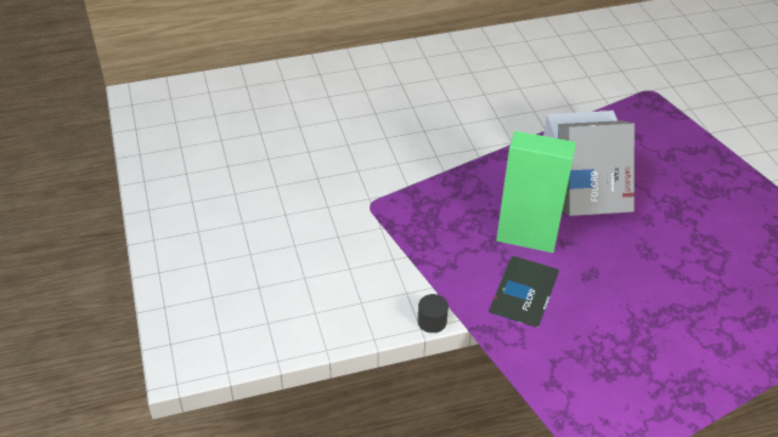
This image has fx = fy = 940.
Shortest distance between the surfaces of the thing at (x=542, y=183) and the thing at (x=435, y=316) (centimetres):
12
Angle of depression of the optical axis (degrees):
45
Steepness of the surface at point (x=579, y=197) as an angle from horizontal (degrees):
55
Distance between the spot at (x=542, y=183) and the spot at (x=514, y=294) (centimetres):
12
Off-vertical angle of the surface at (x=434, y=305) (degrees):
90
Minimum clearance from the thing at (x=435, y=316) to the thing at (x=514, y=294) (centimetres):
5
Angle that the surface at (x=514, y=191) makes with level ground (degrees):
90
